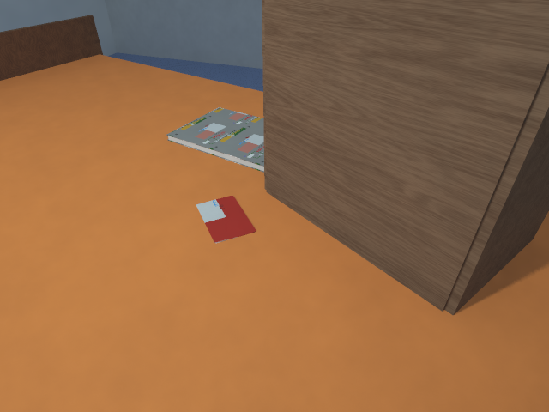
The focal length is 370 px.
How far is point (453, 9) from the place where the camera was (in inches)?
10.04

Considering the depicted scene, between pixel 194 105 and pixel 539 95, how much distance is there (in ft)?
2.184

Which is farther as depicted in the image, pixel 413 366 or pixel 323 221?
pixel 323 221

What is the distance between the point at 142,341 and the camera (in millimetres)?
330

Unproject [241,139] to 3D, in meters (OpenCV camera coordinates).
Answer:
(-0.058, -0.115, 0.634)

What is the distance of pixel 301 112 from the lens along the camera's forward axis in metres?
0.406

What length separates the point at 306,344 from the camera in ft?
1.087

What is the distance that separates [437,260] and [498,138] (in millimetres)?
124

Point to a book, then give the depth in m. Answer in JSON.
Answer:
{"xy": [226, 136], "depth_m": 0.642}

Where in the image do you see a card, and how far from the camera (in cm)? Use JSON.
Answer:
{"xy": [225, 219], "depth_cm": 47.3}

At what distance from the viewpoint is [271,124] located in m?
0.455

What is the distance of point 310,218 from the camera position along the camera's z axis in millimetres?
469

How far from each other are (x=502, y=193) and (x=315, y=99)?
18.8cm

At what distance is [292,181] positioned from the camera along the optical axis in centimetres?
46.8

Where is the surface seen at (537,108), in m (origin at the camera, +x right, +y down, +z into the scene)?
(0.164, -0.061, 0.245)

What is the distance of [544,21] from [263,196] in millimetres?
349

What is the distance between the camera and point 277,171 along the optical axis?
48.3cm

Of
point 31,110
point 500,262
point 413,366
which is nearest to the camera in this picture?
point 413,366
